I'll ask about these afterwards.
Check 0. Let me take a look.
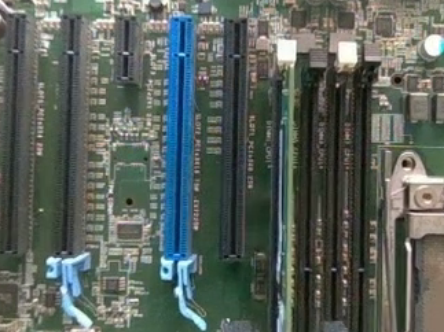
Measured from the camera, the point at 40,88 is eight inches away.
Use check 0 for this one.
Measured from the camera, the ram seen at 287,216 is eight inches away.
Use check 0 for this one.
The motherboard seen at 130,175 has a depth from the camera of eight inches.
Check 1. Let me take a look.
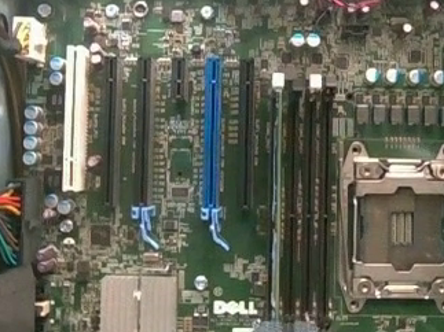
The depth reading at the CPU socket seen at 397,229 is thirteen inches.
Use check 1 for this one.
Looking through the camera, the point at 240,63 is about thirteen inches away.
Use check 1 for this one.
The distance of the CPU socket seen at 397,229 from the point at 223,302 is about five inches.
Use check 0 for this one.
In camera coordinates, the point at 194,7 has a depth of eight inches.
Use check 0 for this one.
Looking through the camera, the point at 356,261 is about eight inches away.
